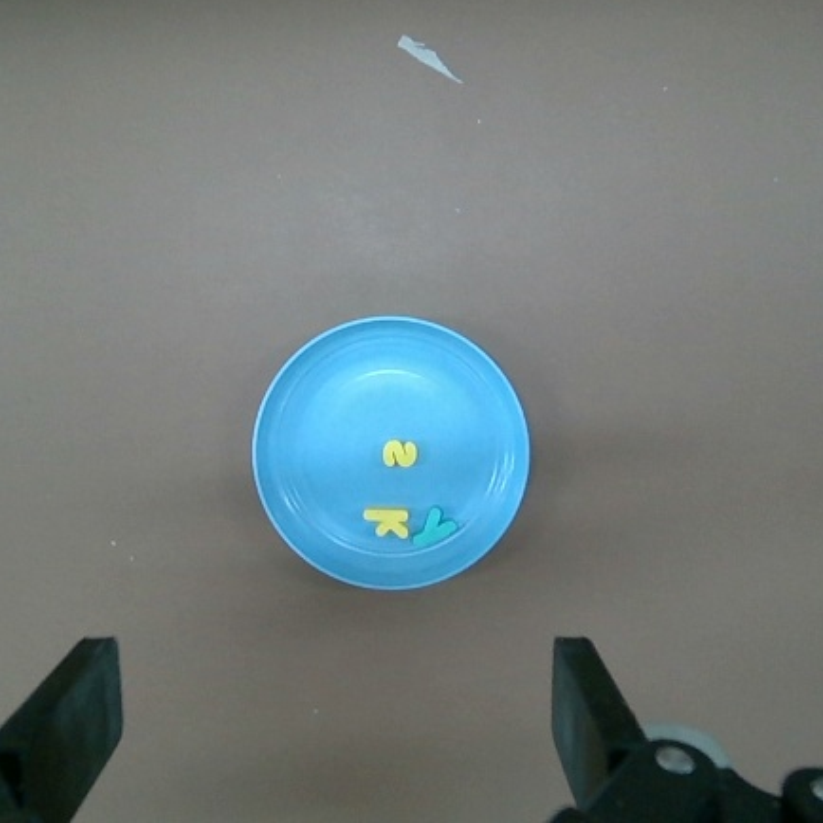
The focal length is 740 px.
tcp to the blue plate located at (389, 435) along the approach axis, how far Estimated 14.9 inches.
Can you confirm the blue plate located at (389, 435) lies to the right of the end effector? yes
